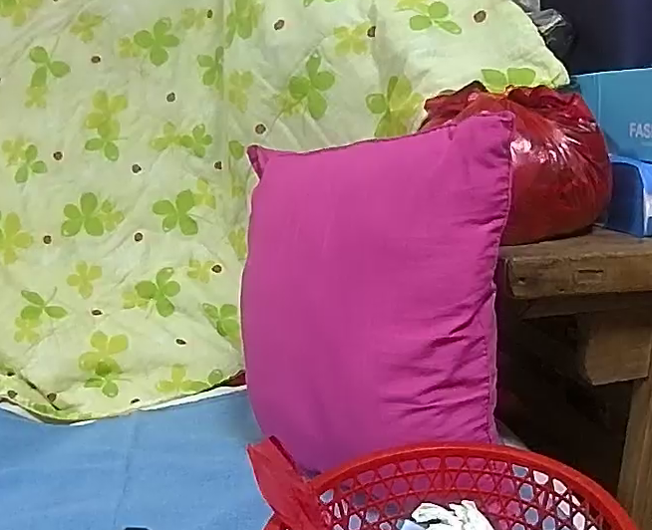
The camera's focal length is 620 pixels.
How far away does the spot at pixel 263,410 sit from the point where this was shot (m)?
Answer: Looks like 0.705m.
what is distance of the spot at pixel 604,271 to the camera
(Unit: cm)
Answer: 53.2cm, roughly.
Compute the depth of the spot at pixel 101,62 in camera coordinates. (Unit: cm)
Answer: 120.5cm, roughly.
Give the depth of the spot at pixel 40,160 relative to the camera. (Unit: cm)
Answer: 120.0cm or so.
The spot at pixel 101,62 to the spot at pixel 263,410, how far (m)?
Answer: About 0.891m apart.
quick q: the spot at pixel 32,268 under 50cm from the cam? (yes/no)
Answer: No.
